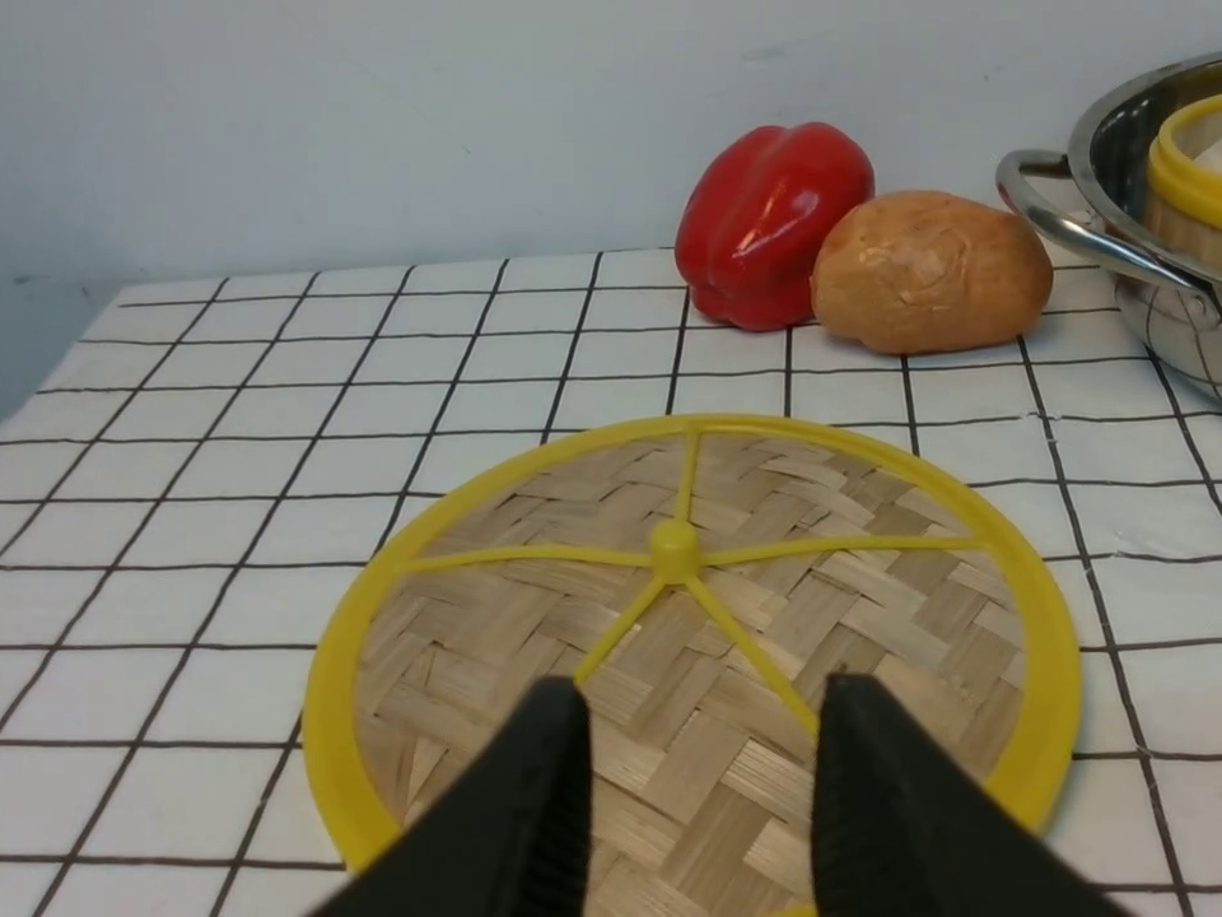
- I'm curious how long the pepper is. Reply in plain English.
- It's about 90 millimeters long.
